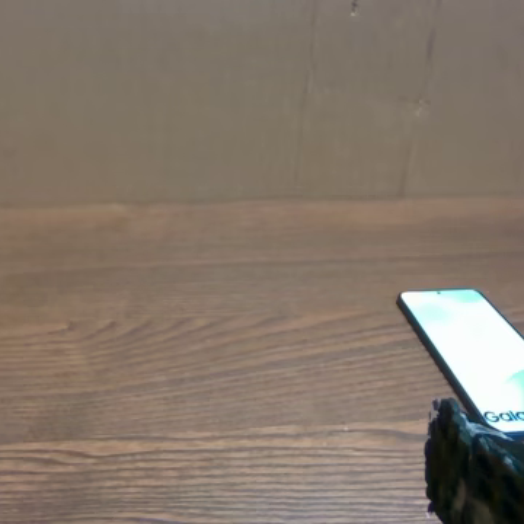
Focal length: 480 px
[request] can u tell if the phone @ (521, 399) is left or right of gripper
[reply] right
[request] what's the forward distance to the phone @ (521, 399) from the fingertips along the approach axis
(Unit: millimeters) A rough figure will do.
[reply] 172 millimetres
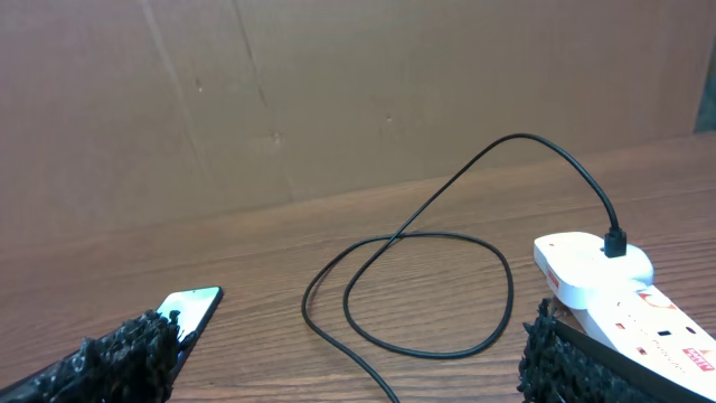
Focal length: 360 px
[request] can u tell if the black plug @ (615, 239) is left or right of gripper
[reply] right
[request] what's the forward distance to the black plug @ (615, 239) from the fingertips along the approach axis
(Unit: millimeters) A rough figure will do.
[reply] 167 millimetres
